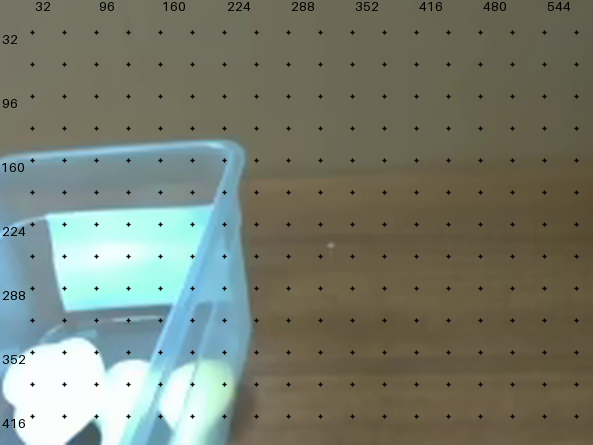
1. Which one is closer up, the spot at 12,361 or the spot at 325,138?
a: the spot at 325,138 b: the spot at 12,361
b
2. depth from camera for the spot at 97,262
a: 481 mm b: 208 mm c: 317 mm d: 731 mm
a
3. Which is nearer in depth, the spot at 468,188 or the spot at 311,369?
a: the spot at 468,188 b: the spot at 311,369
b
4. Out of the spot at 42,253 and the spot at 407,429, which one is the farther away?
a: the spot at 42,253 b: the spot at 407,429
a
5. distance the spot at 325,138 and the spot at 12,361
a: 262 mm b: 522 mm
a
